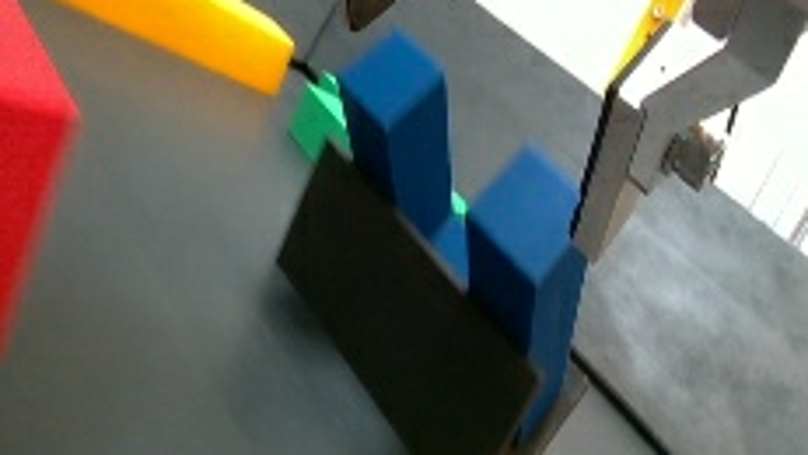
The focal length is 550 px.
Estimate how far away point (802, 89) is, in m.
0.530
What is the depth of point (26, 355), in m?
0.133
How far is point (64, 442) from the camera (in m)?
0.123
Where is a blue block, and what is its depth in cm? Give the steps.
Location: (397, 96)
Edge pixels: (351, 145), (444, 128)
Apparent size = √((444 − 351)² + (145 − 128)²) = 95 px
True size ≈ 3.8 cm
Depth = focal length × true size ÷ apparent size = 550 × 3.8 ÷ 95 = 22.0 cm
